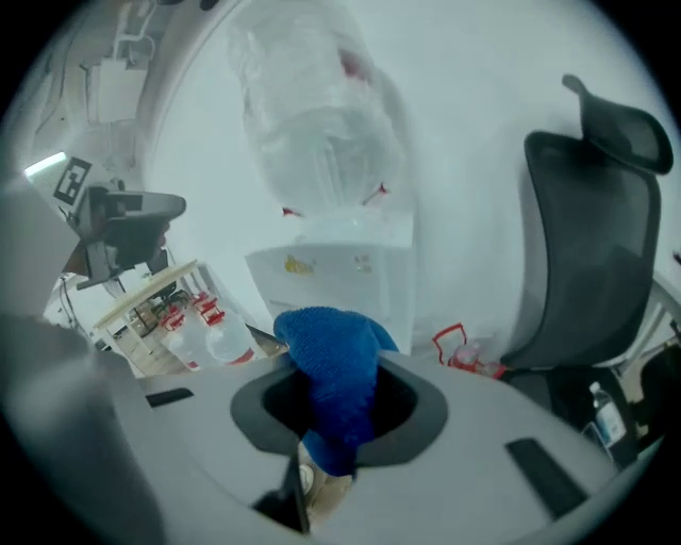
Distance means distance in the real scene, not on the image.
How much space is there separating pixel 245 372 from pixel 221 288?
140.2 cm

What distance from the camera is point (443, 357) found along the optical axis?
1.517 ft

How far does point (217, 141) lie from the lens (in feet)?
1.652

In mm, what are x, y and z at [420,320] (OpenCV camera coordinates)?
(253, 165, 474)

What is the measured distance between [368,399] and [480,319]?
0.522 metres

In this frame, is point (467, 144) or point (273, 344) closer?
point (467, 144)

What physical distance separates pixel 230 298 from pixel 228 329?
479 mm

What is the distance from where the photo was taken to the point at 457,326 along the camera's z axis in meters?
0.426

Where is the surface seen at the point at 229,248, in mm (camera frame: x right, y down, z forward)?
(-632, -118, 795)

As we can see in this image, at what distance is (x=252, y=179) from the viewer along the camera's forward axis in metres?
0.512

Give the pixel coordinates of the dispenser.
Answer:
[341, 277]

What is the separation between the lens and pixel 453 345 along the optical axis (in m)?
0.445

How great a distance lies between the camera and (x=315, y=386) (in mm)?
68

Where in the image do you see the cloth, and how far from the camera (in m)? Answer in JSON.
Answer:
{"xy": [335, 374], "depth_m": 0.068}

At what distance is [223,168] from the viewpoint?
55.9 cm

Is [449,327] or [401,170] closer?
[401,170]

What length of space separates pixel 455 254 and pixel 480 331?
0.919 feet

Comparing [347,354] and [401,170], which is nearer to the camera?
[347,354]

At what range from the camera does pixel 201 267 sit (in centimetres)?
113.9
